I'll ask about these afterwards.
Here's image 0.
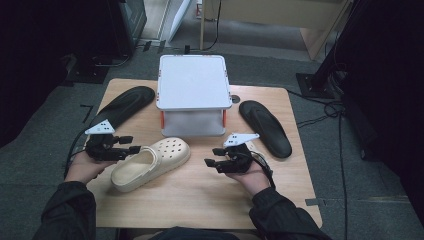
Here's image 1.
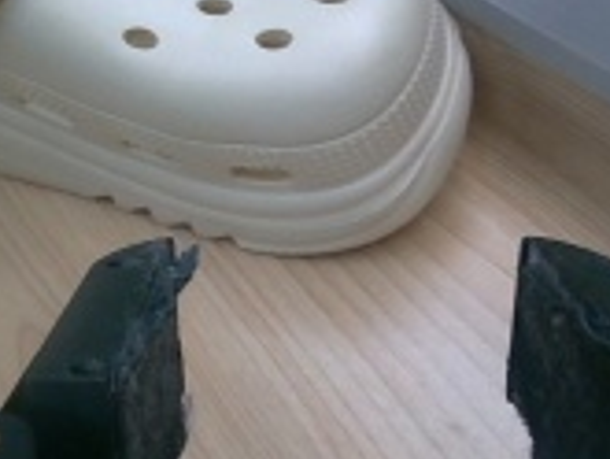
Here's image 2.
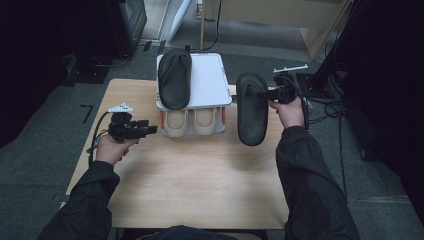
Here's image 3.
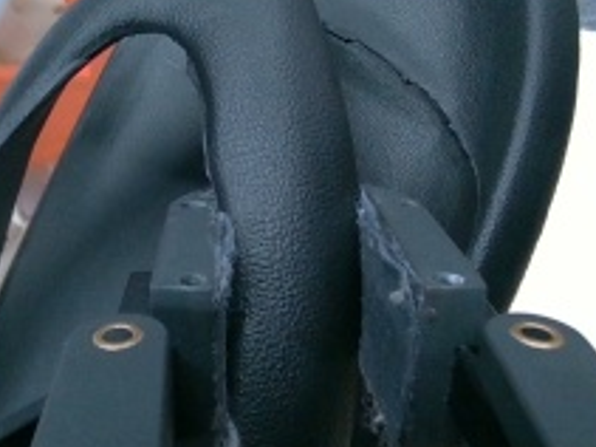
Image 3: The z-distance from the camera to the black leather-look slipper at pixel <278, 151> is 95 mm.
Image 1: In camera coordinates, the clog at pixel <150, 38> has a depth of 211 mm.
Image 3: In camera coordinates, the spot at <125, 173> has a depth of 161 mm.
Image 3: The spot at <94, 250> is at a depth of 156 mm.
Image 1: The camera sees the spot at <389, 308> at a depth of 224 mm.
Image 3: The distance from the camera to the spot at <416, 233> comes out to 89 mm.
